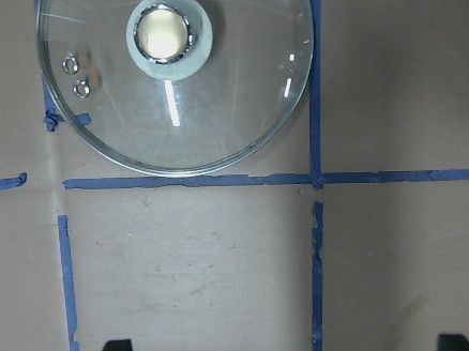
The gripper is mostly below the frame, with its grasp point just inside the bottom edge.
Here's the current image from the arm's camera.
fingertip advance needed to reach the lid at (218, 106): 294 millimeters
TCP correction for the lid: Left by 34 millimeters / up by 86 millimeters
